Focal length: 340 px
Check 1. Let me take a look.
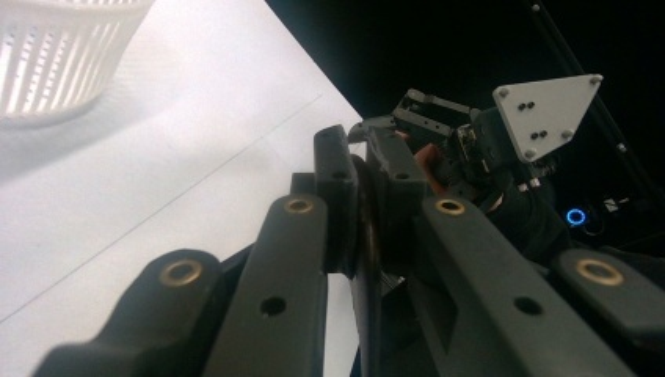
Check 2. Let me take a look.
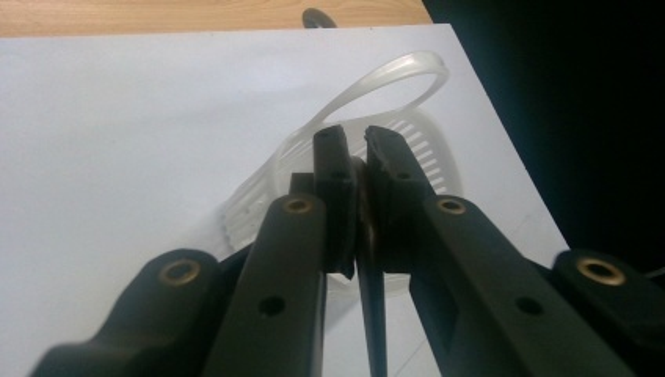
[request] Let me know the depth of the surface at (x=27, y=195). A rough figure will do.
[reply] 17 centimeters
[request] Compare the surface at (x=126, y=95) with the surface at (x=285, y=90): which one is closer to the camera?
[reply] the surface at (x=126, y=95)
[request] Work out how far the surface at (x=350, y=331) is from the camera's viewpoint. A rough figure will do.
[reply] 25 centimeters
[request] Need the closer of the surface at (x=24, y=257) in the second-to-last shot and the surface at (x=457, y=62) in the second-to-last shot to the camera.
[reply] the surface at (x=24, y=257) in the second-to-last shot
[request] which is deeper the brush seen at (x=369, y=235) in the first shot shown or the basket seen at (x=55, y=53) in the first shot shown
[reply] the basket
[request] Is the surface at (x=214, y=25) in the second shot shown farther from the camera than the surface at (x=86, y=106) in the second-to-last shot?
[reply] yes
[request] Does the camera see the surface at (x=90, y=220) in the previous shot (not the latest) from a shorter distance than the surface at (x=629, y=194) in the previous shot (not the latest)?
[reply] yes
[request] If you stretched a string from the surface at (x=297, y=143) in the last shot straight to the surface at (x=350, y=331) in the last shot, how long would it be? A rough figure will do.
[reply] 16 centimeters
